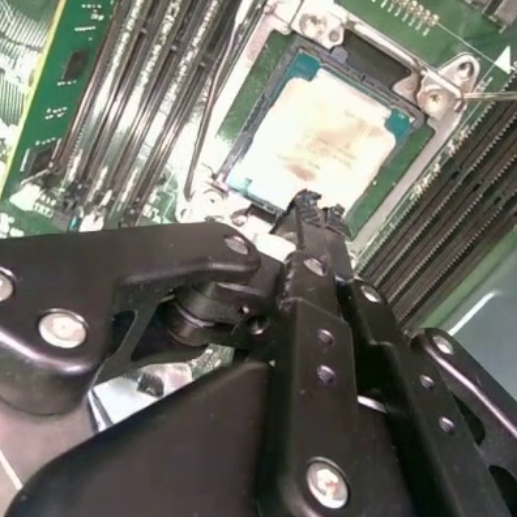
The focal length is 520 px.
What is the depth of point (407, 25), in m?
0.161
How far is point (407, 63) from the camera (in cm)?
16.5
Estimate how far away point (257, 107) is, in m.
0.174
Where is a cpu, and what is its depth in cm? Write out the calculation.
Location: (321, 135)
Edge pixels: (282, 207), (356, 90)
Apparent span = √((356 − 282)² + (207 − 90)²) = 138 px
Real span ≈ 4.7 cm
Depth = focal length × real span ÷ apparent span = 520 × 4.7 ÷ 138 = 17.7 cm
